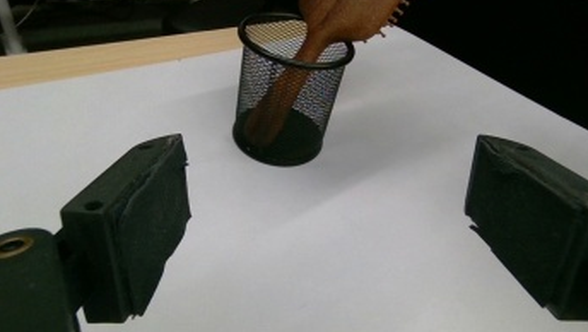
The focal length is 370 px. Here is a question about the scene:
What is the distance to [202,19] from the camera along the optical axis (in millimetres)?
1026

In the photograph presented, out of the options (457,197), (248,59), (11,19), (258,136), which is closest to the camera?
(248,59)

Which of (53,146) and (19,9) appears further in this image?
(19,9)

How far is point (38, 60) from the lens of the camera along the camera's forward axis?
15.84 inches

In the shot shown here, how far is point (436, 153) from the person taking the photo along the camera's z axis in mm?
373

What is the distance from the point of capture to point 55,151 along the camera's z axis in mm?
285

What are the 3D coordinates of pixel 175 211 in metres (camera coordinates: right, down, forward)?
(-0.030, 0.012, 0.096)

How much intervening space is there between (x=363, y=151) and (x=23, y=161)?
27.5 centimetres

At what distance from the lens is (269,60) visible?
0.257 m

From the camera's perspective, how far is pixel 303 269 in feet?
0.813

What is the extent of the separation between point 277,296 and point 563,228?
0.184m

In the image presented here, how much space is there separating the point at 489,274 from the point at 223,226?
19.9 centimetres

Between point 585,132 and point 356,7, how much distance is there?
1.280 ft

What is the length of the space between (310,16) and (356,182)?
0.470 feet

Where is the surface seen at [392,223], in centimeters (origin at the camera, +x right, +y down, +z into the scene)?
(7.8, 4.5, 29.2)

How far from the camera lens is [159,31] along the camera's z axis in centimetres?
183.5

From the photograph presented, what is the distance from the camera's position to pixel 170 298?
0.219 meters

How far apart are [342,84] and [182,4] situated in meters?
2.002

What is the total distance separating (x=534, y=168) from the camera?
0.081 meters

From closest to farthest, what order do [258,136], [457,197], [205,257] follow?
[205,257]
[258,136]
[457,197]

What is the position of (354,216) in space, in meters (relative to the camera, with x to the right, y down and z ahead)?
(0.048, 0.039, 0.290)

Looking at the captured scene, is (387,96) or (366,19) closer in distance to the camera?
(366,19)

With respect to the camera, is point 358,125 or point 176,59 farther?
point 176,59
